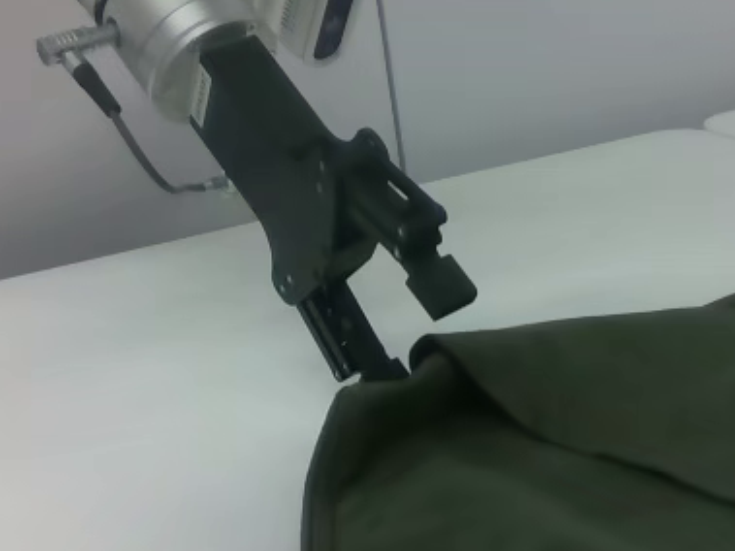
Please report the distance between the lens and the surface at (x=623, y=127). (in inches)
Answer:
36 inches.
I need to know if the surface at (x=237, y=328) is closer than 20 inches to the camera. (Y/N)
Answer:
N.
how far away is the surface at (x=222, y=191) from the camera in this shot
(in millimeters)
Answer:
854 millimeters.
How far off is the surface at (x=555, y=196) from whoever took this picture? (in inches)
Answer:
30 inches.
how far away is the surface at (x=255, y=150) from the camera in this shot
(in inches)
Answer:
19 inches.
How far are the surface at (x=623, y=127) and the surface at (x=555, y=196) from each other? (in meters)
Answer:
0.19 meters.
